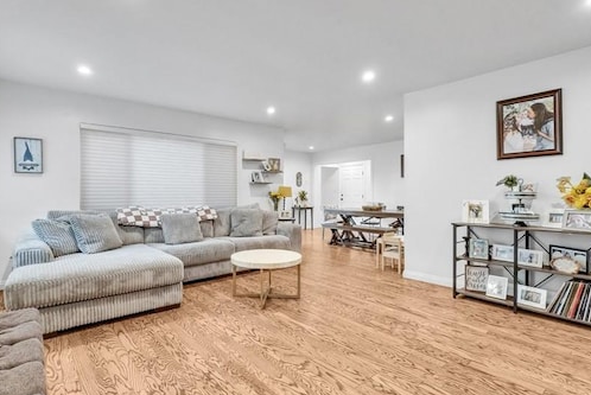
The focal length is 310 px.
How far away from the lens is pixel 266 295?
3.13m

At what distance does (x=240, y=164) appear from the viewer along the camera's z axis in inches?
218

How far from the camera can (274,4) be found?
6.90 feet

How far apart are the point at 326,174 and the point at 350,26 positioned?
7721 millimetres

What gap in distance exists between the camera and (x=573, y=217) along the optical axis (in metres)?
2.83

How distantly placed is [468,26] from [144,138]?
13.4 ft

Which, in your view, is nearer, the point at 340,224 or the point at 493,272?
the point at 493,272

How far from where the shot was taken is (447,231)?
3.77 metres

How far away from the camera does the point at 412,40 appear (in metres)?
2.69

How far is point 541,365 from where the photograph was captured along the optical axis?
82.7 inches

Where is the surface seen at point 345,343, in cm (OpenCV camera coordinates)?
(36, 107, 230)

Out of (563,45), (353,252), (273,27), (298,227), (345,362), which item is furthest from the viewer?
(353,252)

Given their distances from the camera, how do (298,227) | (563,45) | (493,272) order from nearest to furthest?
(563,45) → (493,272) → (298,227)

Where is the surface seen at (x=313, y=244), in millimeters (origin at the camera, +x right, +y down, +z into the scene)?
(372, 1043, 6851)

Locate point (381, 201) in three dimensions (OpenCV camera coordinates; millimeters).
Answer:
(2273, 91, 8489)

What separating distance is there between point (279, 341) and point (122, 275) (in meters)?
1.45

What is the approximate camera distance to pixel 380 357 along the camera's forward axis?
6.94 feet

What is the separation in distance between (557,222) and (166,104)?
4.83 m

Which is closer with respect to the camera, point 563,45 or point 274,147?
point 563,45

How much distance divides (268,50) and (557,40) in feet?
8.07

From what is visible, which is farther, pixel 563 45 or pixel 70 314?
pixel 563 45

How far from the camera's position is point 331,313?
2.86m

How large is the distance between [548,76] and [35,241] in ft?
17.1
